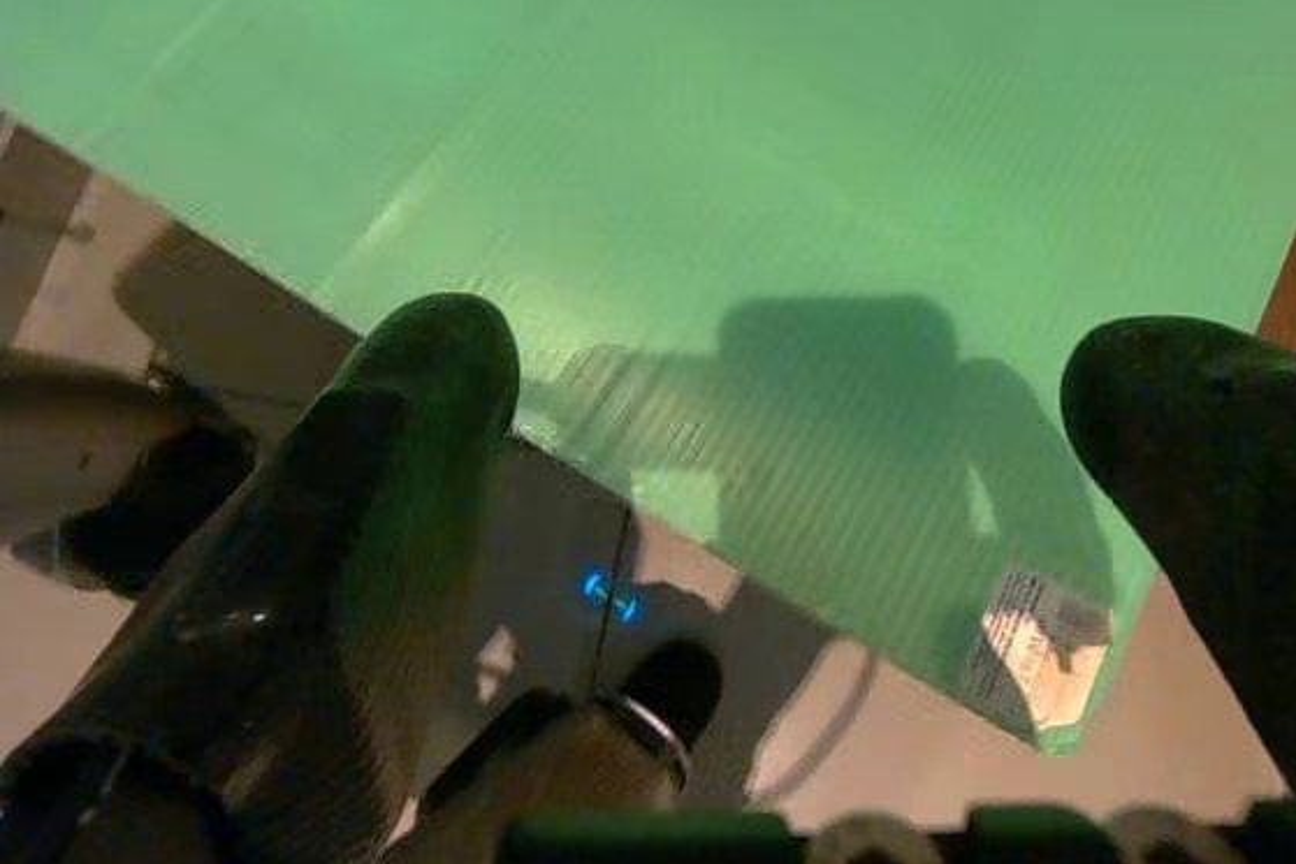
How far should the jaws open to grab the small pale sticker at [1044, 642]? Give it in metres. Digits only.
0.022
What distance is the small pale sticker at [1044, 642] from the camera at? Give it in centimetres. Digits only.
18.0
